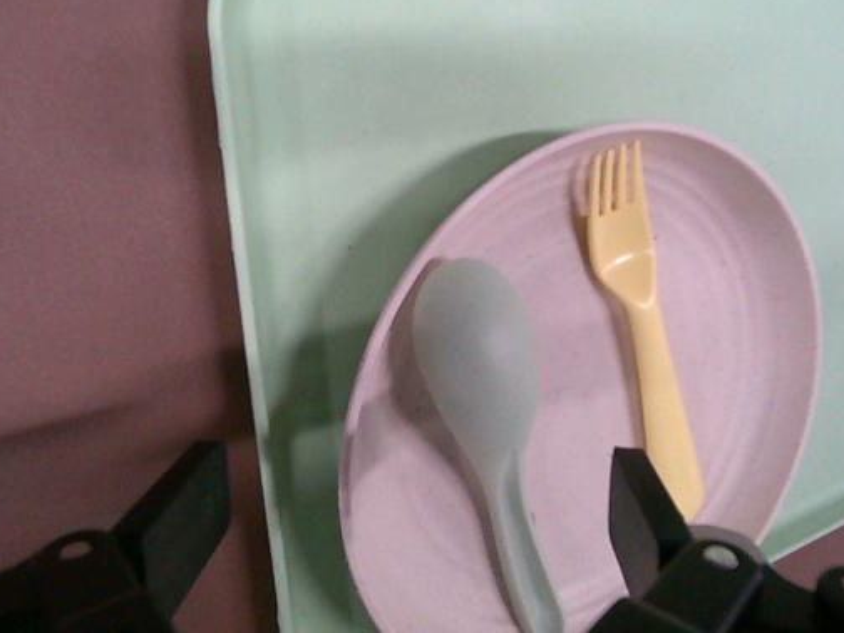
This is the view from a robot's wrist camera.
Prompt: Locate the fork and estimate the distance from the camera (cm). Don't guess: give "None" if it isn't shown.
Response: (640, 300), 22.9 centimeters

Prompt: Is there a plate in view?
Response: Yes

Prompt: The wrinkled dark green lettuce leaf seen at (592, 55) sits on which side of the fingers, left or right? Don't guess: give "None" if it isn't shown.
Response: None

